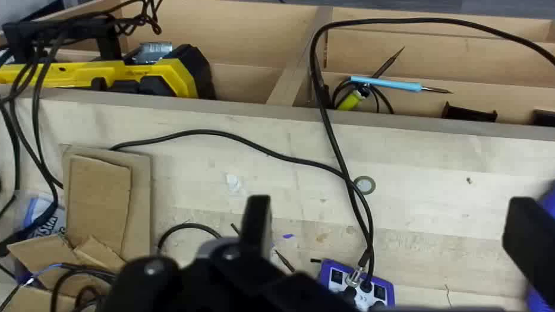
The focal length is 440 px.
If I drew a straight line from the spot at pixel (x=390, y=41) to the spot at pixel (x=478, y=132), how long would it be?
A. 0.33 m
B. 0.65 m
B
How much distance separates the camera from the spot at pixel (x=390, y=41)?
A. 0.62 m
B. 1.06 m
B
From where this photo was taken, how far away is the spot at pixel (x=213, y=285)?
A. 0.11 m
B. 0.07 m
A
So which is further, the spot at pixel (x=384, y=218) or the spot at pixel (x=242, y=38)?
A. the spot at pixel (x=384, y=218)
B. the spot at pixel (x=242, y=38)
B
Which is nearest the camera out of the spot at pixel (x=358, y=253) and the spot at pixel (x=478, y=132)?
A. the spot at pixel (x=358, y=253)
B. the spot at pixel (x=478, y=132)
B
